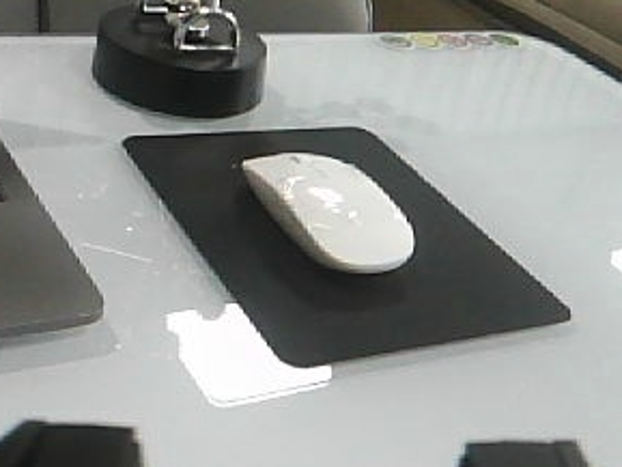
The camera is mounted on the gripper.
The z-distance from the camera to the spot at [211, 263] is 49.2 centimetres.
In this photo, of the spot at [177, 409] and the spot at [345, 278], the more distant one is the spot at [345, 278].
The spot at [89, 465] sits 10.4 centimetres from the camera.
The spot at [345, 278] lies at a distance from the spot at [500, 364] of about 8.4 centimetres.
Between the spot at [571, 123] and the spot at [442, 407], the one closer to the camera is the spot at [442, 407].
